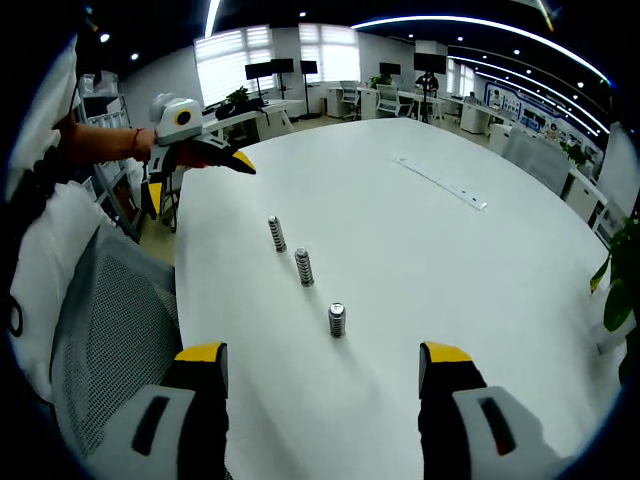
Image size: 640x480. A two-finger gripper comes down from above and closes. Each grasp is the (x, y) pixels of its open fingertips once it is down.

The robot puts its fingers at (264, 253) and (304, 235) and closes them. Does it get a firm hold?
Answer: No

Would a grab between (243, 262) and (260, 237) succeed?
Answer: No

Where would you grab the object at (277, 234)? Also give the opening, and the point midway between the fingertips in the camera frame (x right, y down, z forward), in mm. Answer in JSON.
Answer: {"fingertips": [[258, 240], [296, 228]], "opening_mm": 59, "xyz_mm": [-67, -20, 301]}

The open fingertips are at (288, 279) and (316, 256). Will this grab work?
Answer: Yes

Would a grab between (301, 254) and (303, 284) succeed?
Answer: Yes

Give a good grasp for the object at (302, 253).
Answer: [[287, 268], [322, 268]]

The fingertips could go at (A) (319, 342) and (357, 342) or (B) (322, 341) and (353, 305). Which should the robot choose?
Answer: B

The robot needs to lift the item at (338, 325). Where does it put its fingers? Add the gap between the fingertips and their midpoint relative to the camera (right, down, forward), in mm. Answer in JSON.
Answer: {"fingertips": [[319, 323], [355, 322]], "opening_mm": 36, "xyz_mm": [14, 76, 202]}

